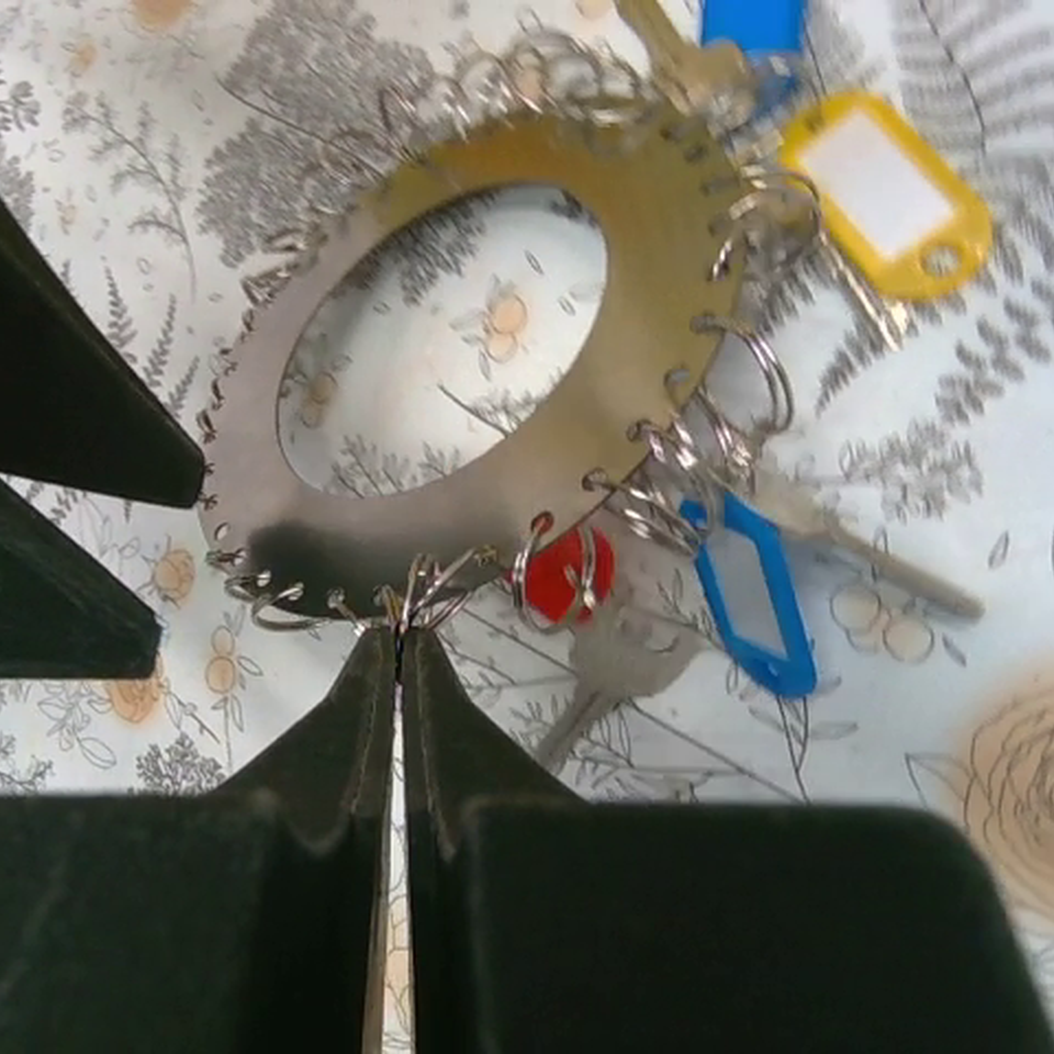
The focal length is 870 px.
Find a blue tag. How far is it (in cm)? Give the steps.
Location: (743, 565)
Endpoints: (725, 500), (777, 695)
Span in the image = sqrt((777 - 725)**2 + (695 - 500)**2) = 202 px
Physical span ~ 4.0 cm
Distance = focal length * physical span / span in the image = 870 * 4.0 / 202 = 17.2 cm
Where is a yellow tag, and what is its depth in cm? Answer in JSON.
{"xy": [907, 220], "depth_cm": 16.4}
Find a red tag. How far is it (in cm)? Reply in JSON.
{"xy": [552, 591], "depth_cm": 18.4}
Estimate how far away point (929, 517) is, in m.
0.158
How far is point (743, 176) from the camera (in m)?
0.160
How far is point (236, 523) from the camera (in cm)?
20.5
